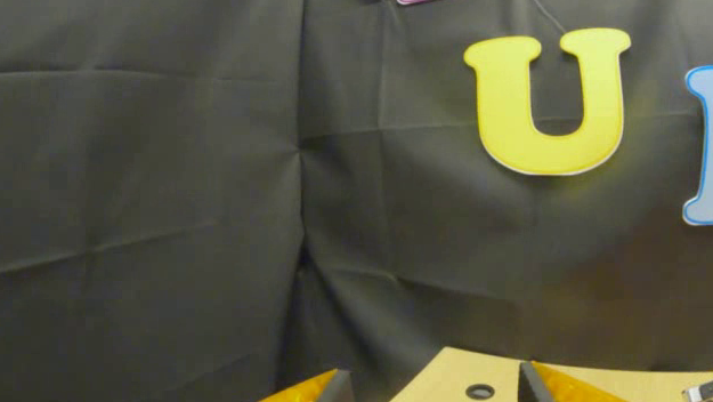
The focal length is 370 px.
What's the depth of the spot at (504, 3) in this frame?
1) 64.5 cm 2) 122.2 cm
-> 1
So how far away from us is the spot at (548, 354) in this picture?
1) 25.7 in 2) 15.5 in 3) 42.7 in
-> 1
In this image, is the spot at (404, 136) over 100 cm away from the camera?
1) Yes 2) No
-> 2
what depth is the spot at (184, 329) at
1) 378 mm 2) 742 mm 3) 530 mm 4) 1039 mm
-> 2
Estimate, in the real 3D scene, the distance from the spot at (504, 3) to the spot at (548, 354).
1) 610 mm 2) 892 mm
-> 2
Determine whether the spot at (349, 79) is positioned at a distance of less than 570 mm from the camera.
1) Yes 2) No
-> 2
